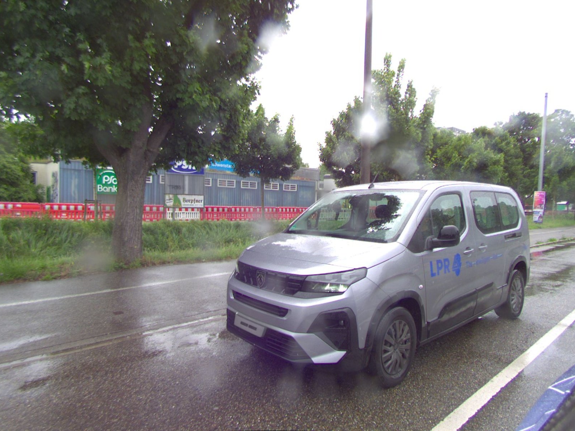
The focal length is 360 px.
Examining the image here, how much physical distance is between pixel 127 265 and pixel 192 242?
24.6 ft

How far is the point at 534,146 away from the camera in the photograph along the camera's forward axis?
4279cm

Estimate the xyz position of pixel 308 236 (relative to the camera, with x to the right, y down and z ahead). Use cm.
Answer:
(22, 21, 373)

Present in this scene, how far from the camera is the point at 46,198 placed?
1197 inches

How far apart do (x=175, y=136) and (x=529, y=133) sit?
5700 cm

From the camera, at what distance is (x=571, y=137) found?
43570 mm

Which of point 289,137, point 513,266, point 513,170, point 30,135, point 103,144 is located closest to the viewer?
point 513,266

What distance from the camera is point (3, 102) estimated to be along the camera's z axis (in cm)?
562

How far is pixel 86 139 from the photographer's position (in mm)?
6758

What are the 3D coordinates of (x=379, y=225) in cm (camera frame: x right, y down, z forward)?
(132, 13, 518)

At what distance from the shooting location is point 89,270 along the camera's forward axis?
696cm

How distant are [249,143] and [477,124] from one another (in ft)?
97.4

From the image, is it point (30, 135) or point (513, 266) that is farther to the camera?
point (30, 135)

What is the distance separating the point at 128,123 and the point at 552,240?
725 inches

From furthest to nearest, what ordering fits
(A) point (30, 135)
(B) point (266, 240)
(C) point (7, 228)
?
(C) point (7, 228) → (A) point (30, 135) → (B) point (266, 240)

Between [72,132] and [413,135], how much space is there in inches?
483

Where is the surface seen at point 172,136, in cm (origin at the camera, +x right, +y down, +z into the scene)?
(-271, -178, 827)

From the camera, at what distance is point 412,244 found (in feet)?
10.8

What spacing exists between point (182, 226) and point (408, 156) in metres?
10.1

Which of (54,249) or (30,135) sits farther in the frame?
(54,249)

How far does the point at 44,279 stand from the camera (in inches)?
248

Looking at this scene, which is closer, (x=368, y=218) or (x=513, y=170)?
(x=368, y=218)

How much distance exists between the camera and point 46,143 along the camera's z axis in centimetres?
722
